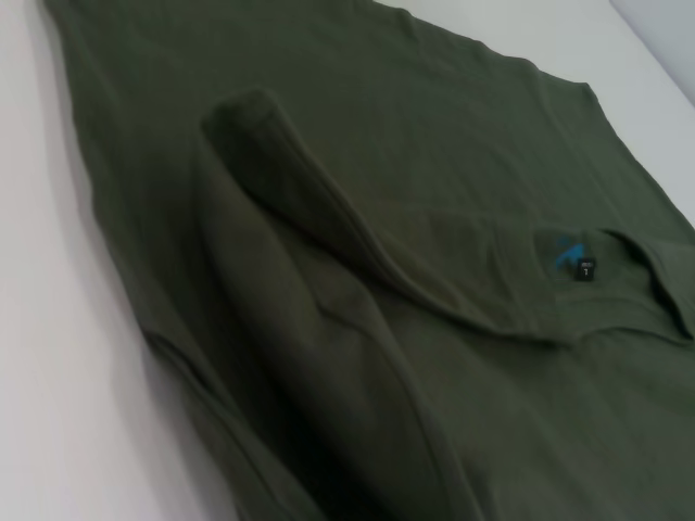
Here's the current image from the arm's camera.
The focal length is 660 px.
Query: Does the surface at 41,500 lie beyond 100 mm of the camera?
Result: yes
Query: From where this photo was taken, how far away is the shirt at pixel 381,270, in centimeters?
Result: 26.5 cm
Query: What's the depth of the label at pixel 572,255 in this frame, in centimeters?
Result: 39.2 cm
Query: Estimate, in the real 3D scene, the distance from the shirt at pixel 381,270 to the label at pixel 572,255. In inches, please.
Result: 6.9 in
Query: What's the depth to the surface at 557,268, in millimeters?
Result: 375 mm
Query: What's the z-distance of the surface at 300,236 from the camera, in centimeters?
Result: 25.3 cm
